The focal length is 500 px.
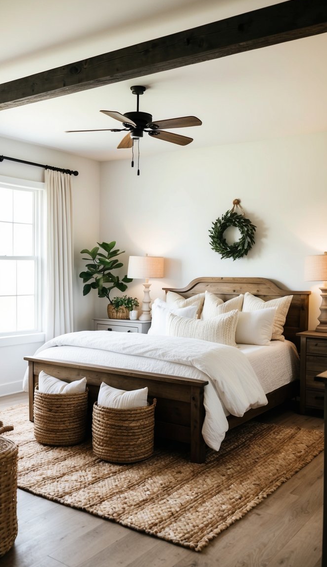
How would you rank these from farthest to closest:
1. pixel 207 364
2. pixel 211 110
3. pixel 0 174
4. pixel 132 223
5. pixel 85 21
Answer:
pixel 132 223 > pixel 0 174 > pixel 211 110 > pixel 207 364 > pixel 85 21

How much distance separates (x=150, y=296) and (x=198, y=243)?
0.95 meters

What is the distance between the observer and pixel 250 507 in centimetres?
284

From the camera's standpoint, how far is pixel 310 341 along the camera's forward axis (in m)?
4.71

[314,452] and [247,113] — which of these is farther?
[247,113]

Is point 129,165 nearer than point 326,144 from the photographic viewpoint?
No

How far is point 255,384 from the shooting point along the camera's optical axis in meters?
3.94

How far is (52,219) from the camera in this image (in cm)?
598

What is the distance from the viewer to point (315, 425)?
14.4 feet

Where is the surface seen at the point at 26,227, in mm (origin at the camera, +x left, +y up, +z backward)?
(1588, 654, -5865)

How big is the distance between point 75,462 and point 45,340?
8.83ft

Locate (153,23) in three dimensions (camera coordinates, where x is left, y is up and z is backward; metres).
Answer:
(0.06, 1.54, -2.95)

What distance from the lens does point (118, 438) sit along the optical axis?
3393 millimetres

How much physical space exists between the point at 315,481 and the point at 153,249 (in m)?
3.76

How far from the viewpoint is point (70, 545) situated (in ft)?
8.05

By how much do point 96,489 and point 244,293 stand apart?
297 centimetres

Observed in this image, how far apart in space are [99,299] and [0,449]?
442 cm

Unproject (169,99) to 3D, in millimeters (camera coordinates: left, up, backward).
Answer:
(-50, 1558, -4213)

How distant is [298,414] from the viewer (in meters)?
4.78

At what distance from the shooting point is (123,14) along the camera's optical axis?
282cm

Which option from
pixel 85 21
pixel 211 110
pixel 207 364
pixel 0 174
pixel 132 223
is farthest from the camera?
pixel 132 223

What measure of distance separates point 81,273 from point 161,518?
3.94 metres
